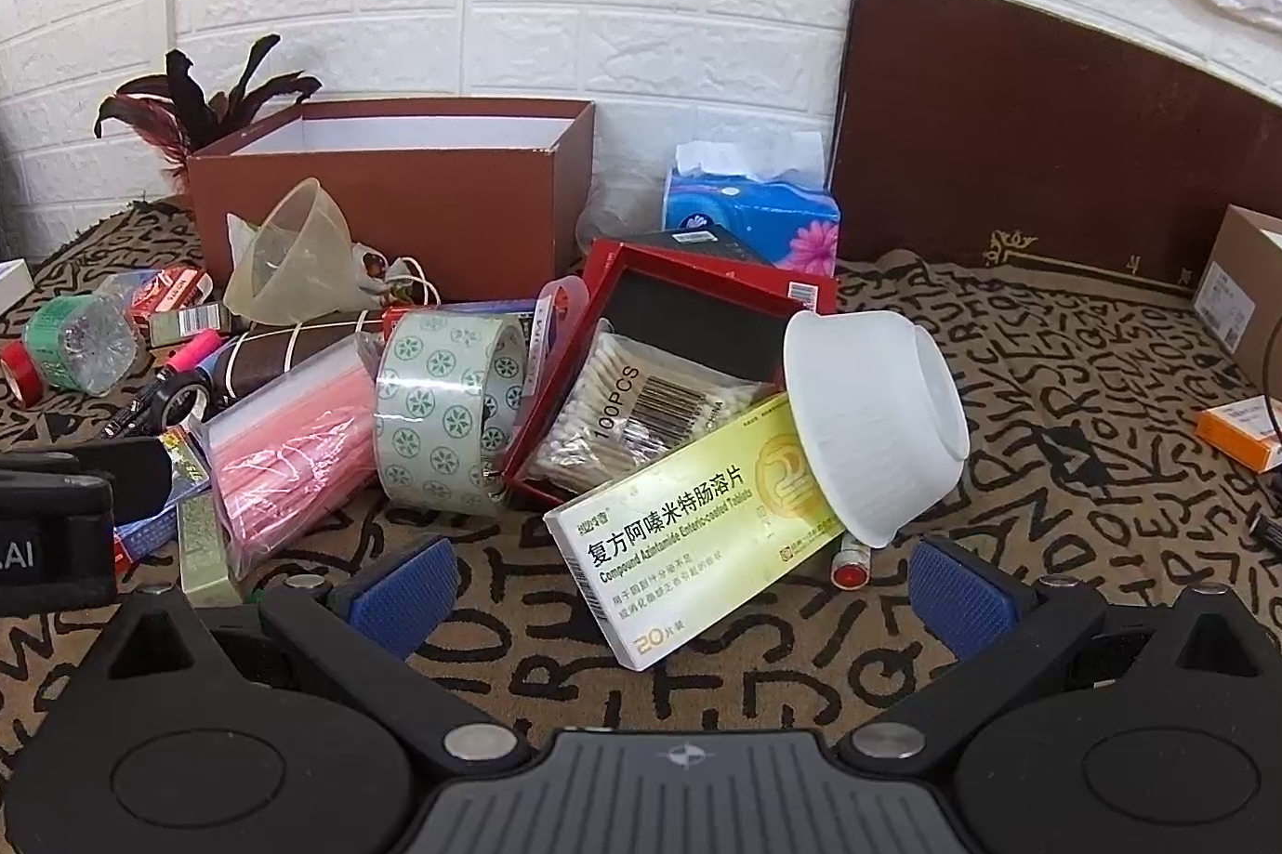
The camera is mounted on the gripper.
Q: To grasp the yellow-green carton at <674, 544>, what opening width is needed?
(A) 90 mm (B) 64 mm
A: (B)
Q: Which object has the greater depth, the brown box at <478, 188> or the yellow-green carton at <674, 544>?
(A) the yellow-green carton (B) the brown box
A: (B)
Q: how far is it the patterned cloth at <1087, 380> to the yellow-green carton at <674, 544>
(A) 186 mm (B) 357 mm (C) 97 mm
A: (B)
